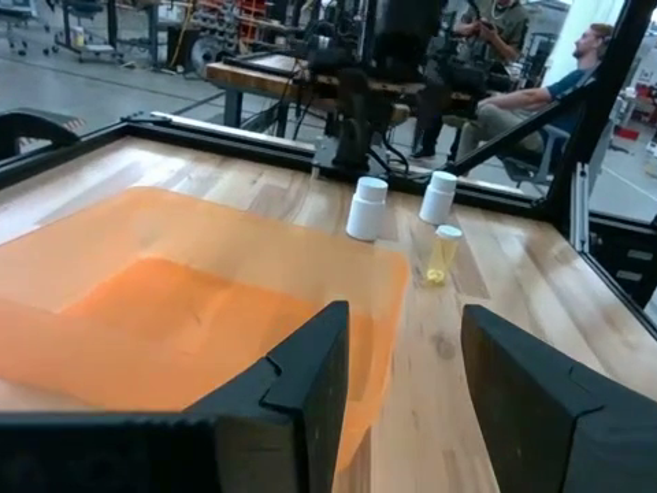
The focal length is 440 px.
Find the distance between point (650, 354) and the camera. Reply in plain English.
43.0 centimeters, roughly.
Looking at this photo, what's the depth of point (44, 181)? Reply in plain English.
Depth: 56.4 centimeters.
which one is more distant point (193, 395) or point (99, 108)
Reply in plain English.
Probably point (99, 108).
Does point (638, 104) lie farther from the camera than point (481, 381)? (yes/no)
yes
Quick sanity check: point (552, 399) more than 10 centimeters out from the camera? (yes/no)
no
Estimate the distance that separates point (650, 354) and point (44, 181). Reply in plain English.
Approximately 71.6 centimeters.
What is the distance between point (481, 381) and point (552, 399), measured point to point? Reply in plain English.
Approximately 2.9 centimeters.
